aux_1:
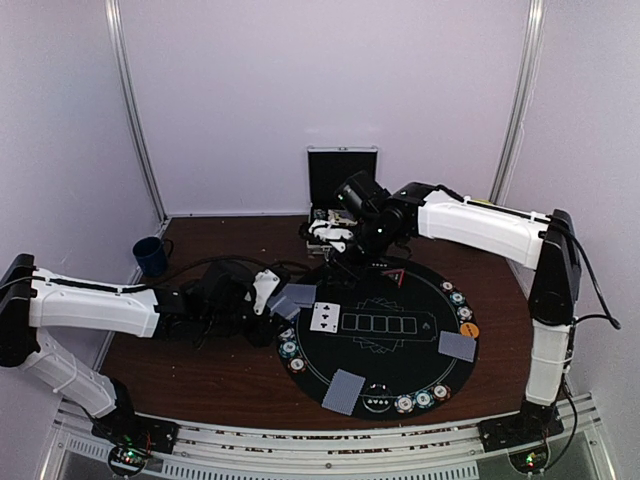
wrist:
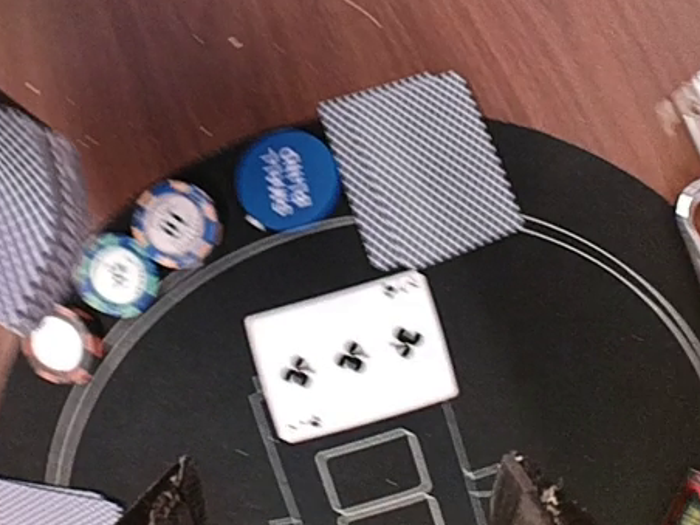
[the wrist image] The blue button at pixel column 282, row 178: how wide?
Approximately 4.9 cm
